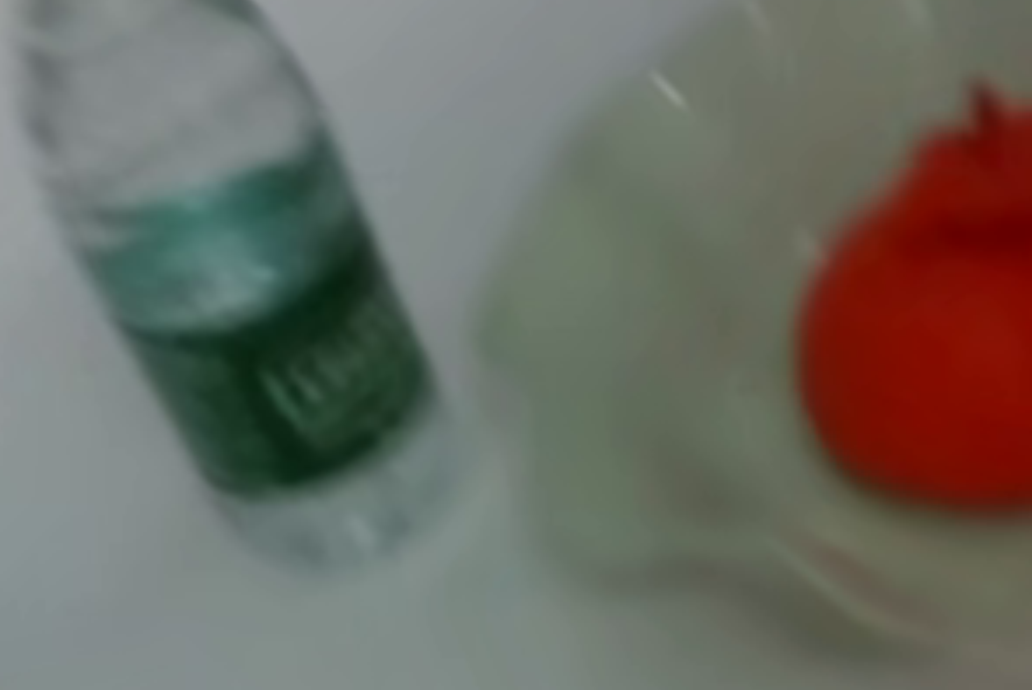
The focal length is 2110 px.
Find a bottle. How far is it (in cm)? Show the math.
Location: (194, 176)
Edge pixels: (71, 244), (327, 131)
Apparent size = √((327 − 71)² + (244 − 131)²) = 280 px
Actual size ≈ 5.8 cm
Depth = focal length × actual size / apparent size = 2110 × 5.8 / 280 = 43.7 cm
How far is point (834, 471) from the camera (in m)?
0.458
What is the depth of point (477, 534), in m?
0.491
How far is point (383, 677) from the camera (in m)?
0.470
